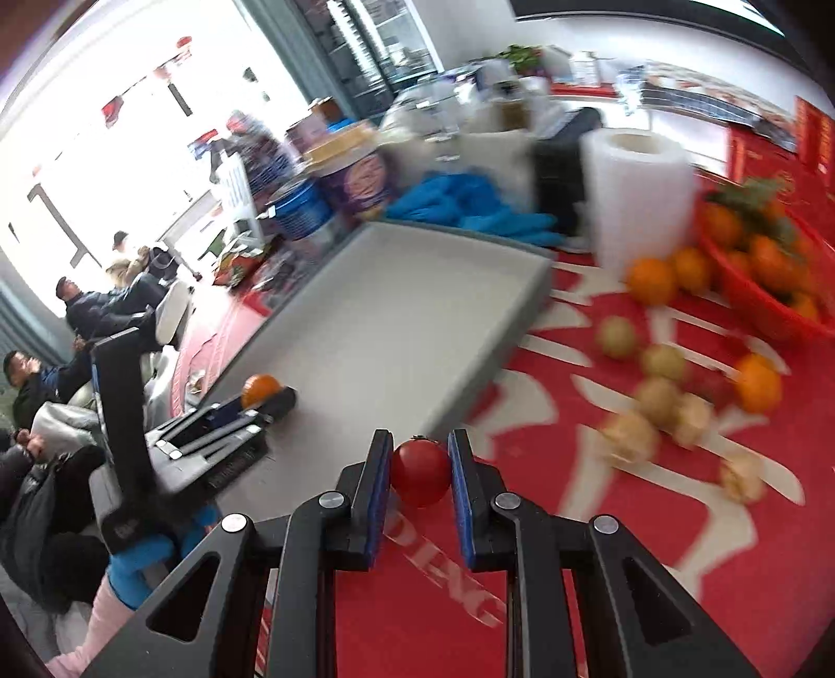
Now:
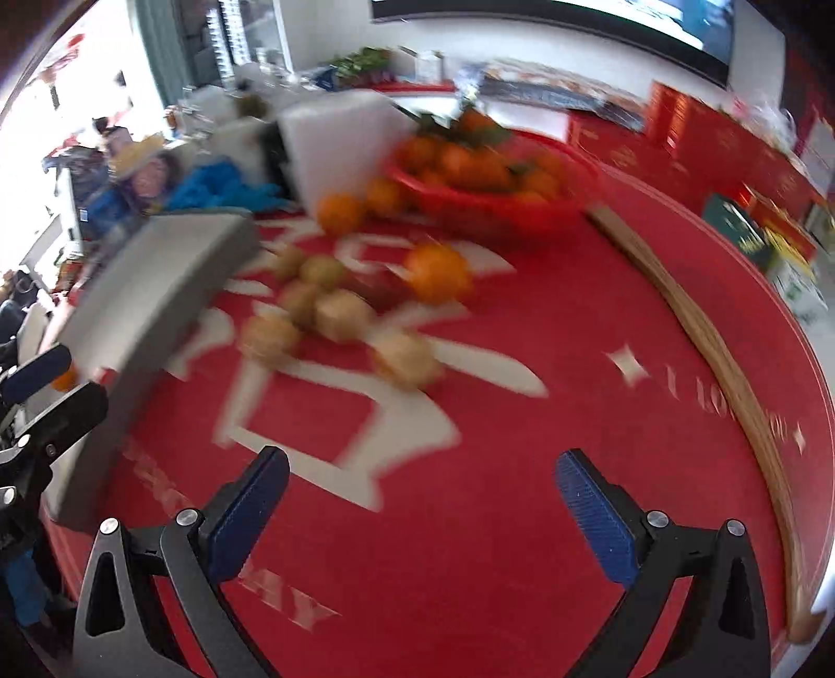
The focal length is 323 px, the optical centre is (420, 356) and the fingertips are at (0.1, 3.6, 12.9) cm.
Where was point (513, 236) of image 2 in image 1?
[794, 342]
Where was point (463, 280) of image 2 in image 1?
[779, 395]
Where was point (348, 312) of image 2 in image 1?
[706, 423]
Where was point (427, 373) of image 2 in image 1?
[755, 490]
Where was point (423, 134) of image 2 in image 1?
[720, 203]
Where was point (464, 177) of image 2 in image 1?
[772, 275]
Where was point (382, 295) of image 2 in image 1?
[718, 399]
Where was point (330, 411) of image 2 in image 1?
[672, 517]
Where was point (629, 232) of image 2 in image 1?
out of view
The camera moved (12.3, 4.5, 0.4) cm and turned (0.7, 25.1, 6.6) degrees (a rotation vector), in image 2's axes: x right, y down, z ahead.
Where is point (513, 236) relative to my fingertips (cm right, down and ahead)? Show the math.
In image 1: (794, 342)
Lens distortion: too large to triangulate
Depth ≈ 20.2 cm
Right of the camera ≈ 6.3 cm
Down from the camera ≈ -8.2 cm
From the fingertips = (right, down, depth) - fingertips = (6.3, -8.2, 20.2) - (0.1, 3.6, 12.9) = (6.2, -11.8, 7.3) cm
If I closed now, would that point be between the fingertips? no
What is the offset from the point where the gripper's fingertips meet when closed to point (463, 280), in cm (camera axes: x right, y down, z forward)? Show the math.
In image 1: (779, 395)
Lens distortion: too large to triangulate
Depth ≈ 17.2 cm
Right of the camera = (x - centre x) × depth / focal length = (463 - 420) × 17.2 / 323 = 2.3 cm
Down from the camera = (y - centre y) × depth / focal length = (280 - 356) × 17.2 / 323 = -4.0 cm
From the fingertips = (right, down, depth) - fingertips = (2.3, -4.0, 17.2) - (0.1, 3.6, 12.9) = (2.2, -7.6, 4.3) cm
If I closed now, would that point be between the fingertips? no
